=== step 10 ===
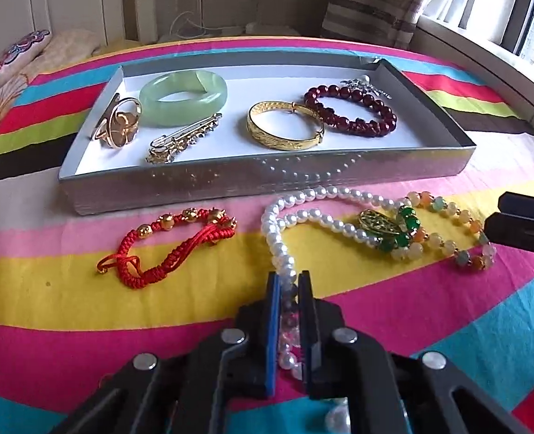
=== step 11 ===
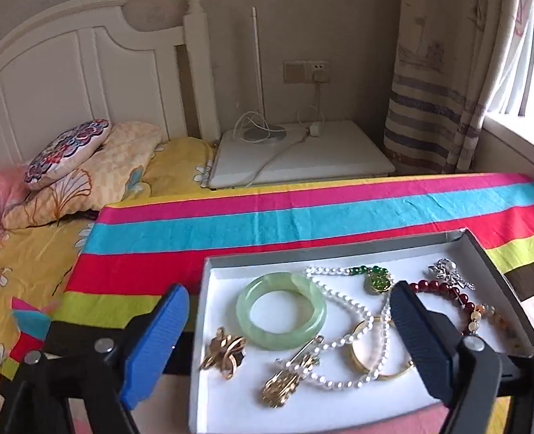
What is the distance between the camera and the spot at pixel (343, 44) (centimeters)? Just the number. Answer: 88.4
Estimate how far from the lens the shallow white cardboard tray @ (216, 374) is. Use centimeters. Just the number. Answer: 20.2
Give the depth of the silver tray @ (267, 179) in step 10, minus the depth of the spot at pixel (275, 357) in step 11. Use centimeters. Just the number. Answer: -5.3
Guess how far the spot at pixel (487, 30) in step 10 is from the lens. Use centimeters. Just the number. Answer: 55.4
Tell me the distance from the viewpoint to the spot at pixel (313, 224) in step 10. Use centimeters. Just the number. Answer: 16.0
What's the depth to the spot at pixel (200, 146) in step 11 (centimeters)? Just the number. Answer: 96.0
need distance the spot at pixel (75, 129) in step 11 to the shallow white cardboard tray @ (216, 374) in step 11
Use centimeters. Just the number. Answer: 100.7
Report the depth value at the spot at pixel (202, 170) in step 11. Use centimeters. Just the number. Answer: 84.5
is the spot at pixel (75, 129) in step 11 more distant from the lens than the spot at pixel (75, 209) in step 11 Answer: Yes
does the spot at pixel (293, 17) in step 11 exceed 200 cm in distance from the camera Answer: No
